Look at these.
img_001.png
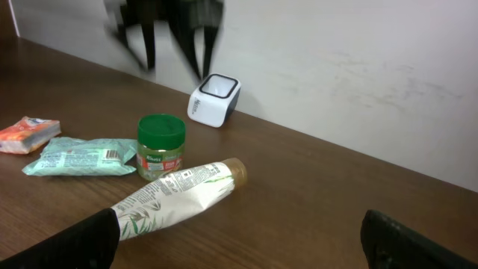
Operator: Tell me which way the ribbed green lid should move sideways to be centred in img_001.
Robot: right
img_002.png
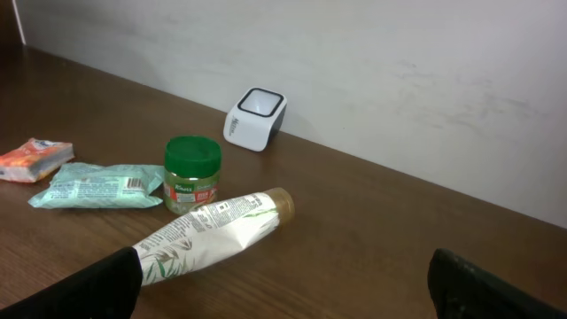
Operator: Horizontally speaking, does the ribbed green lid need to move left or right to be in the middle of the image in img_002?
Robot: right
